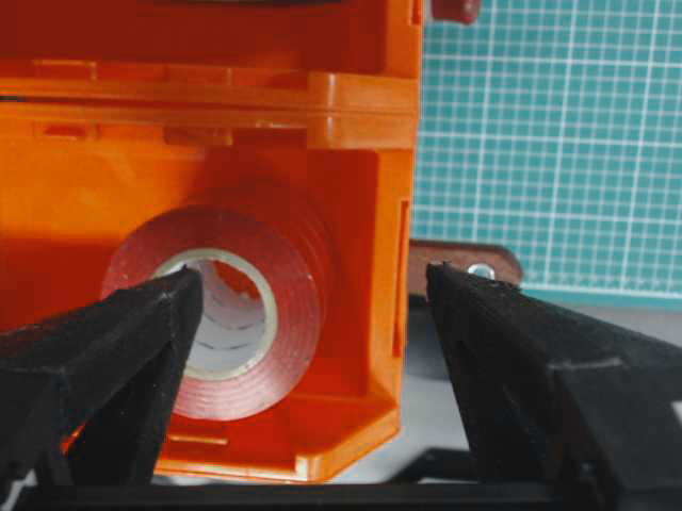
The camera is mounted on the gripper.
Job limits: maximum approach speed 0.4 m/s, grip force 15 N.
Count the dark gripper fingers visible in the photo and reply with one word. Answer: Two
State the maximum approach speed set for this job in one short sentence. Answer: The maximum approach speed is 0.4 m/s.
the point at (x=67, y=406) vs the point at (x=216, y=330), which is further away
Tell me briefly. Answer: It's the point at (x=216, y=330).
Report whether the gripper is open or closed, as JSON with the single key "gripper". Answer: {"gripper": "open"}
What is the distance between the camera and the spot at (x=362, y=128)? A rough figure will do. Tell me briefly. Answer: Maybe 185 mm.
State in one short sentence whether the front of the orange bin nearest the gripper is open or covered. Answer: The front of the orange bin is open.
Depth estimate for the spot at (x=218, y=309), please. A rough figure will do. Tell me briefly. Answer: It's 227 mm away.
